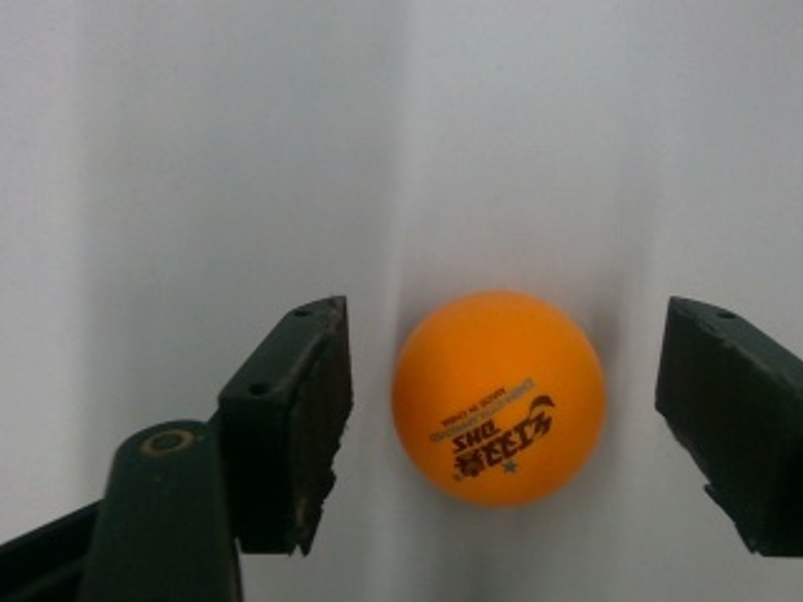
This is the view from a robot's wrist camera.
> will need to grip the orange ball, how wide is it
That'd be about 3.7 cm.
